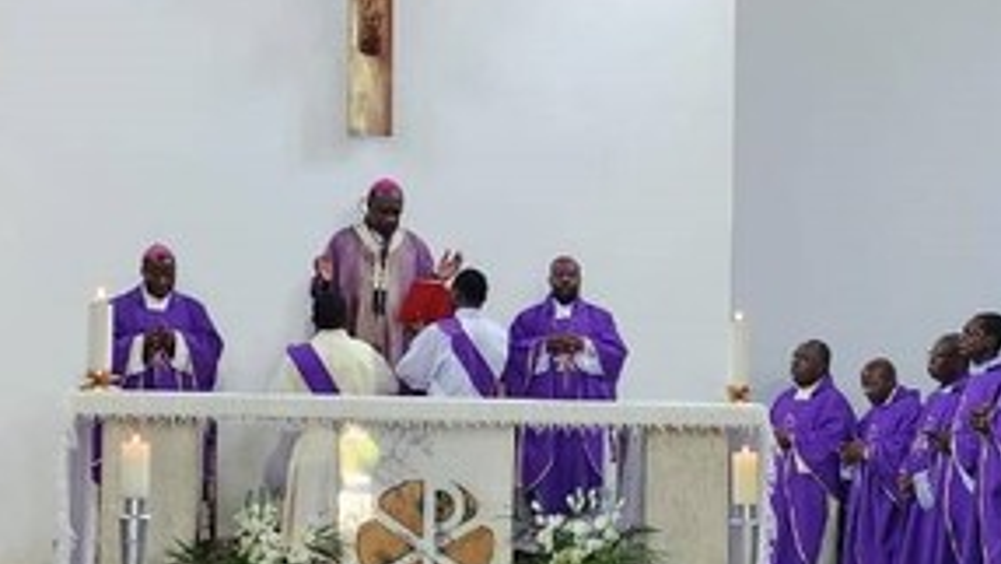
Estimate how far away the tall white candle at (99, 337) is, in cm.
510.2
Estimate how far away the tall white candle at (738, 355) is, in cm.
529.3
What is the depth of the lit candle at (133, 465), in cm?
415.6
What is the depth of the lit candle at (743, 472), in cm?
434.0
